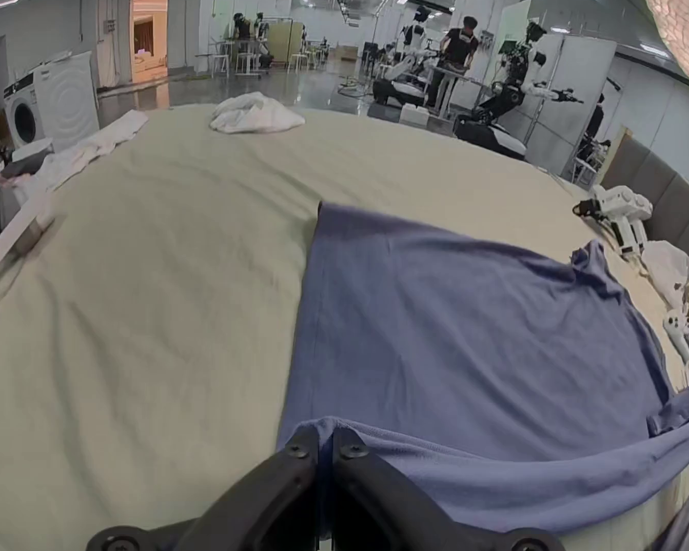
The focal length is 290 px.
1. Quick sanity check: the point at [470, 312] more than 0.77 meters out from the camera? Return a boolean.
false
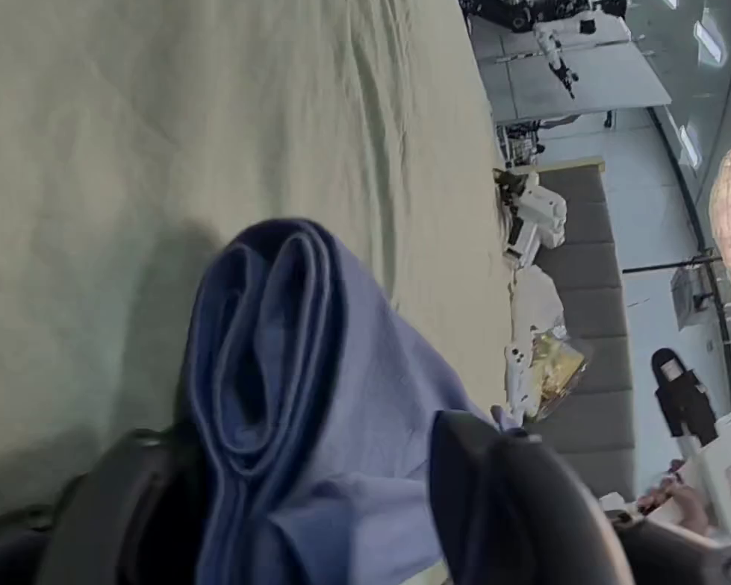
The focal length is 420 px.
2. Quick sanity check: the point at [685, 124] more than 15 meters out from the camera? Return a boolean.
false
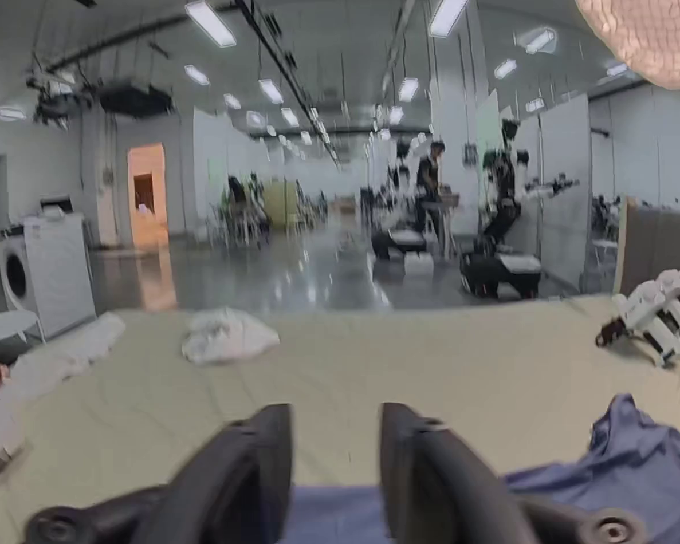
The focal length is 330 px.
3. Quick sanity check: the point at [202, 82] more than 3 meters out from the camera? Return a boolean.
true
